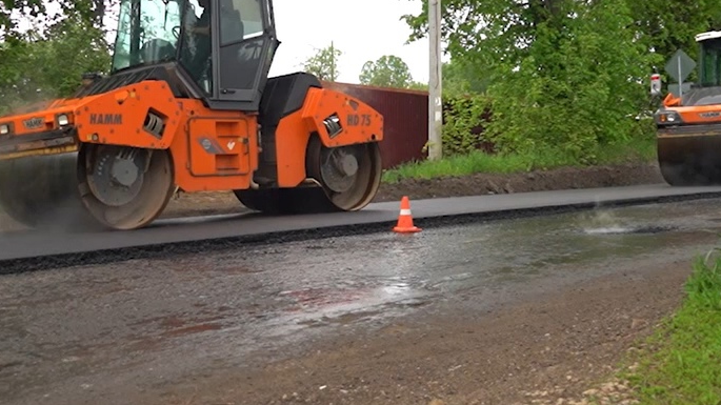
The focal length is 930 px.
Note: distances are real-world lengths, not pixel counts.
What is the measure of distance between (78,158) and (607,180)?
14.0 metres

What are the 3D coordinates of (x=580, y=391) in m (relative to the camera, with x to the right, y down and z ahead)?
(0.90, 0.78, 3.85)

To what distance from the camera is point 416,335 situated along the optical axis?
17.0 ft

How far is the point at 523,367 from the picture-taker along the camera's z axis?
4.34 metres

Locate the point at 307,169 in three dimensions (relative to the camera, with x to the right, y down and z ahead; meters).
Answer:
(-0.67, -0.42, 11.78)

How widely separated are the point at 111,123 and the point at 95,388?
18.9 feet

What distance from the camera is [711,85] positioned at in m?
18.1

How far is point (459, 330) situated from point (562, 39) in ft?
58.5

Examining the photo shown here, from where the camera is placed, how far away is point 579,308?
5.74 m

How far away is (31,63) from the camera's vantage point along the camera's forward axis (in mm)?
12627

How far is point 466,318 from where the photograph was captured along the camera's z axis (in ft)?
18.4

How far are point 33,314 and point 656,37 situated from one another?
25.5 metres

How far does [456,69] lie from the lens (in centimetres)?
2692

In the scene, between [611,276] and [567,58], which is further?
[567,58]

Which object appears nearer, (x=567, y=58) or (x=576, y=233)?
(x=576, y=233)

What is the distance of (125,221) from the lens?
9.99m

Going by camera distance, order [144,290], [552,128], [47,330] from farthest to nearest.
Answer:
[552,128] > [144,290] > [47,330]

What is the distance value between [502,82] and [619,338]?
56.9ft

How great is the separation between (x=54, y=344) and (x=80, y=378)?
72cm

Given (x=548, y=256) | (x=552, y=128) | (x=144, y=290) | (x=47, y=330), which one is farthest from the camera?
(x=552, y=128)

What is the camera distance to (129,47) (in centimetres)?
1124

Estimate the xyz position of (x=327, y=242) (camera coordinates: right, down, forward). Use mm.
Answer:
(-325, 394, 9167)

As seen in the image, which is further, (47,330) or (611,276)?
(611,276)
